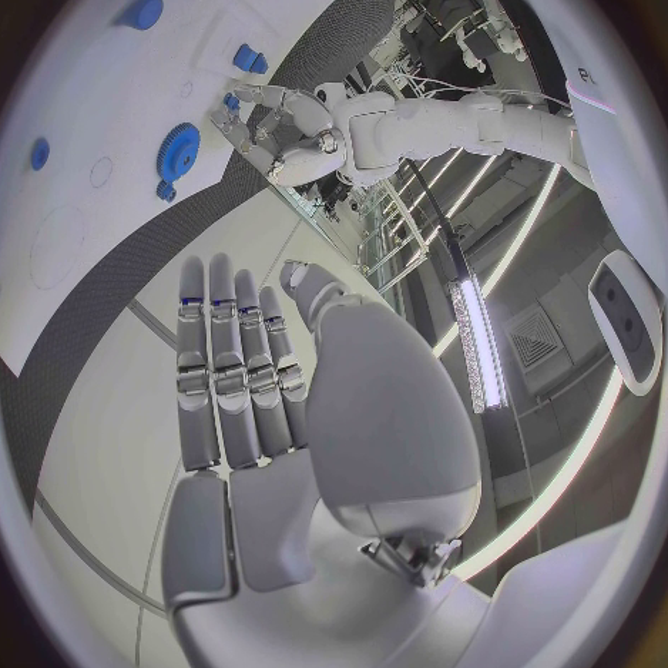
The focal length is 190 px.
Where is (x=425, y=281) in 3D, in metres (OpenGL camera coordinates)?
(1.109, 0.508, -2.154)

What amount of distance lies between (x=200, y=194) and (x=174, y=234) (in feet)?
0.244

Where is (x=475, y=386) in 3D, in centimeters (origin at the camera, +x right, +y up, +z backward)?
(43.7, -13.1, -49.5)

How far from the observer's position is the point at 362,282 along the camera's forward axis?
123.8 centimetres

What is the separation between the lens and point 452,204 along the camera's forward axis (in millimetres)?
2058

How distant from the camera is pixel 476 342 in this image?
1.698 ft

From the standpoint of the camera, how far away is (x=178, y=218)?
0.786 ft

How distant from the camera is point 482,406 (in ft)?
1.535

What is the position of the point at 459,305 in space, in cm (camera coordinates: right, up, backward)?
(42.8, 7.7, -57.4)

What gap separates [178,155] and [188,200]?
11.4 centimetres

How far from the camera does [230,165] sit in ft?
0.944

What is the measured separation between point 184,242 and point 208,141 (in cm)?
20.6

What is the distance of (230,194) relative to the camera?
0.387m

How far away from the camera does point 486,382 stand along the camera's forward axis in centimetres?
47.4

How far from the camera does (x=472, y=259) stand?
187.1 cm

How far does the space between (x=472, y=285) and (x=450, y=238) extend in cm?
16.1
